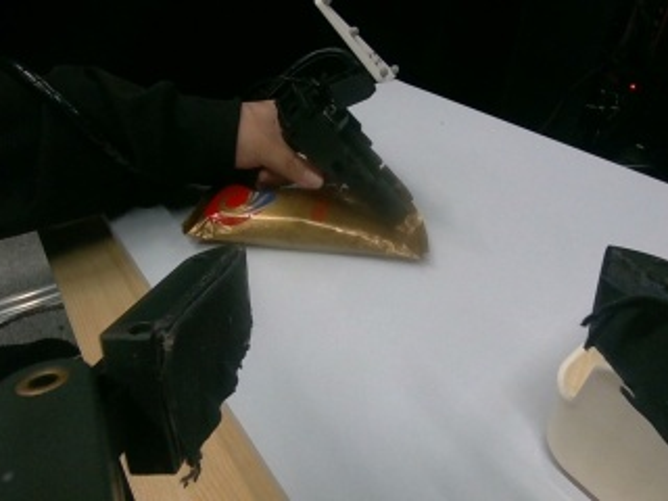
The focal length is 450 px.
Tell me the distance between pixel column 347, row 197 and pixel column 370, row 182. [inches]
Approximately 2 in.
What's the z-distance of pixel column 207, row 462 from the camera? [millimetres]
Approximately 248 mm.
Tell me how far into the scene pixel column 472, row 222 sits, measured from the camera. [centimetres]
Approximately 41 cm.
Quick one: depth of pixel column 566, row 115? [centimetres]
Approximately 155 cm.
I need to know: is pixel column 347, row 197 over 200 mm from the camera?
Yes.
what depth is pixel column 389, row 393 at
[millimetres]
Approximately 261 mm.
